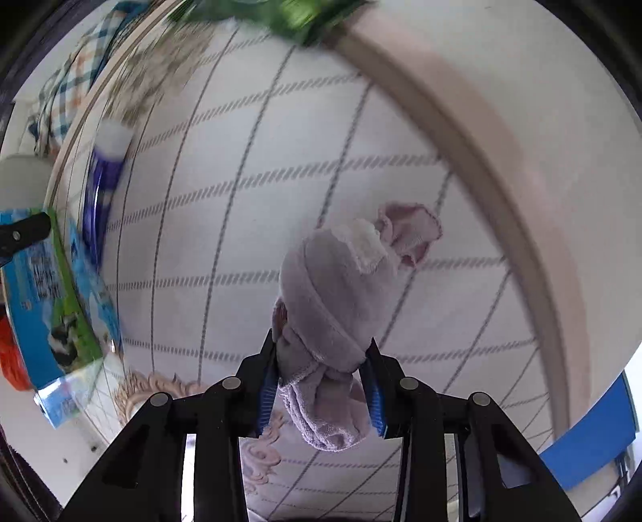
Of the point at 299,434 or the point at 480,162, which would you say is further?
the point at 299,434

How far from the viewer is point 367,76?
0.101 metres

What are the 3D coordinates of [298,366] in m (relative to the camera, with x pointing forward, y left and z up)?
(0.093, 0.008, -0.037)

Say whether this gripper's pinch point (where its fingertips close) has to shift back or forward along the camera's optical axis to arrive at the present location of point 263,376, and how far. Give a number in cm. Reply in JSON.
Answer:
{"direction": "back", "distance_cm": 4.8}

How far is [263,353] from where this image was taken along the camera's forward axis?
9.4cm

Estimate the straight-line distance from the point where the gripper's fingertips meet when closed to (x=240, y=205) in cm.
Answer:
8.7

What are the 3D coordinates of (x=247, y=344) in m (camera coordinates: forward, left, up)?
(0.149, 0.045, -0.045)

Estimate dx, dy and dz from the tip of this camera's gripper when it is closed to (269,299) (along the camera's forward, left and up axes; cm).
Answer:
(0.9, 2.9, 2.1)

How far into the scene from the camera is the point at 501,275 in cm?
10.9

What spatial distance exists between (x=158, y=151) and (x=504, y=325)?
256 mm

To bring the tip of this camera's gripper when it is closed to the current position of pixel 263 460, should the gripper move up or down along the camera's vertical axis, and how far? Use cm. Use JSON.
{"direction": "down", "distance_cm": 13.8}

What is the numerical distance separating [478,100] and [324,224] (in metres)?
0.117

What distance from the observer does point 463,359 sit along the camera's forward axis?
122 millimetres

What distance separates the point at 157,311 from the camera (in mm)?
163

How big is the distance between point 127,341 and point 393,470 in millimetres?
272

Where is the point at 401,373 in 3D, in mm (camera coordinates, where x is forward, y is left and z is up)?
(83, -31, -37)

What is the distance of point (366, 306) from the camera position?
9.1 cm

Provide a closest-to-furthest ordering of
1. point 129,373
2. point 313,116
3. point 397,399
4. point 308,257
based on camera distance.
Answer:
1. point 397,399
2. point 308,257
3. point 313,116
4. point 129,373

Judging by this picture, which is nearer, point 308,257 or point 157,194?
point 308,257

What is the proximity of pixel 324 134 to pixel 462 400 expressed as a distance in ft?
0.436

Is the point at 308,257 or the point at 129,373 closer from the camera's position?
the point at 308,257

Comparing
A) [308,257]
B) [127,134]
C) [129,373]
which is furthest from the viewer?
[129,373]

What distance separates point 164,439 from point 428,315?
12.8cm

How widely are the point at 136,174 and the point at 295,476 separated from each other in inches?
11.68

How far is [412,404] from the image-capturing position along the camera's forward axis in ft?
0.213

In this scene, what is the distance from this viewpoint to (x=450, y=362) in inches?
4.89

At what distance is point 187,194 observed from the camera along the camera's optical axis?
5.38 inches
